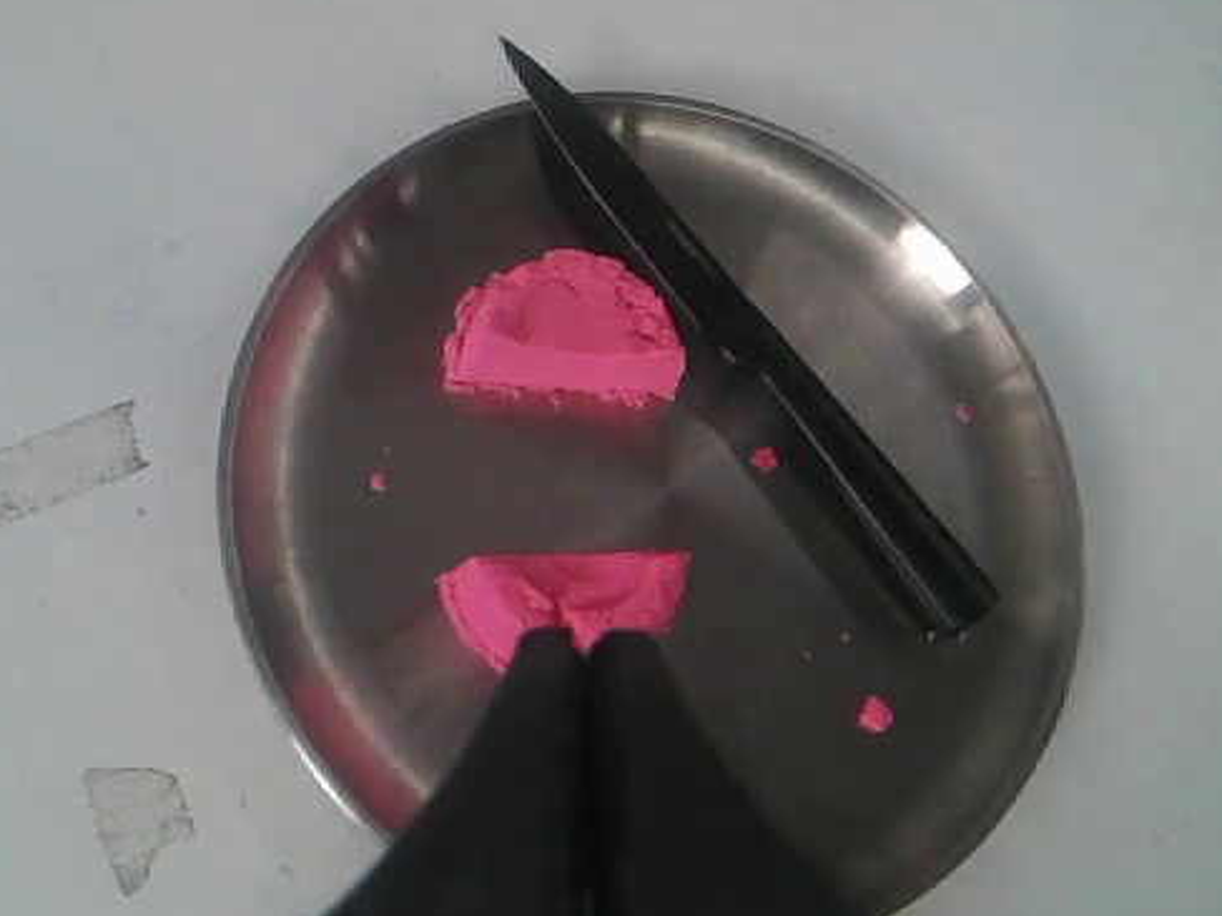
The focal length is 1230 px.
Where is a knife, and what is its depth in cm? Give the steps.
Position in the image: (861, 495)
Edge pixels: (534, 111), (972, 624)
Size in pixels = sqrt((972 - 534)^2 + (624 - 111)^2) = 675 px
Physical size ≈ 21.0 cm
Depth = focal length * physical size / size in pixels = 1230 * 21.0 / 675 = 38.3 cm
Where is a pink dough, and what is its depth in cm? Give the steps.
Position in the image: (593, 596)
Edge pixels: (448, 614), (676, 607)
Size in pixels = sqrt((676 - 448)^2 + (614 - 607)^2) = 228 px
Physical size ≈ 6.3 cm
Depth = focal length * physical size / size in pixels = 1230 * 6.3 / 228 = 34.0 cm
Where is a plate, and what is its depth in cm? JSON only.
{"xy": [342, 415], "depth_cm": 35.8}
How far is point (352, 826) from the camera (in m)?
0.32
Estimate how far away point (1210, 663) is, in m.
0.40
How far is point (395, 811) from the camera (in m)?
0.32
